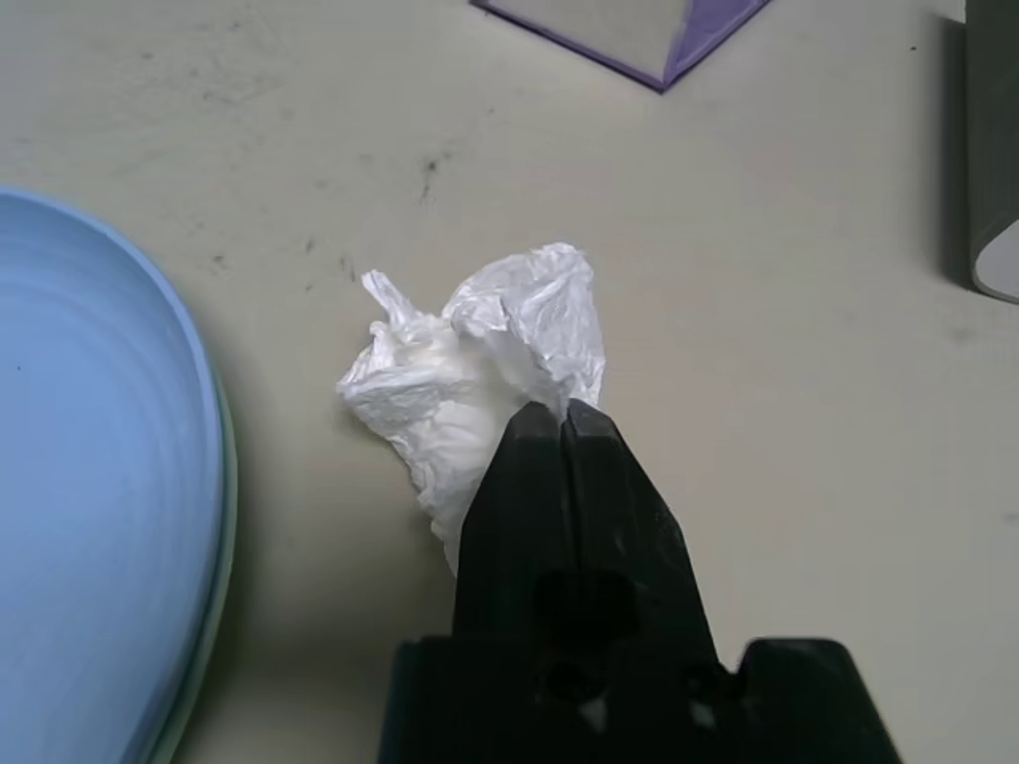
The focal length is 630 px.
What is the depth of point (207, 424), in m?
0.131
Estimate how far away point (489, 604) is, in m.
0.076
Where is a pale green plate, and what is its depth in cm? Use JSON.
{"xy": [204, 639], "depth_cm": 11.9}
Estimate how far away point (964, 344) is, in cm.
17.4
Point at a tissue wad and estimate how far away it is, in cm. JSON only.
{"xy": [480, 358], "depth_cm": 12.6}
